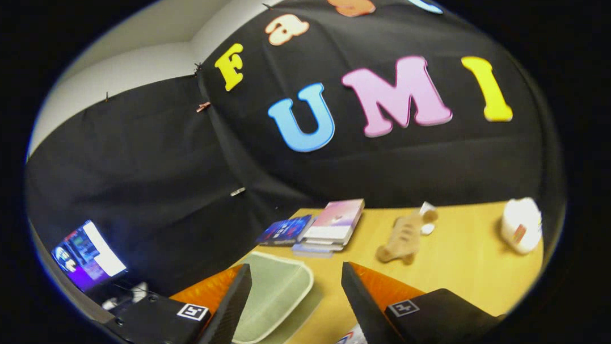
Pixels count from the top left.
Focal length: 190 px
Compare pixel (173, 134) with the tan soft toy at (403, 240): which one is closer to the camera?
the tan soft toy at (403, 240)
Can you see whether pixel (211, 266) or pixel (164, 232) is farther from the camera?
pixel (211, 266)
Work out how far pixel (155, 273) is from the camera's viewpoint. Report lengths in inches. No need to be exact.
about 25 inches
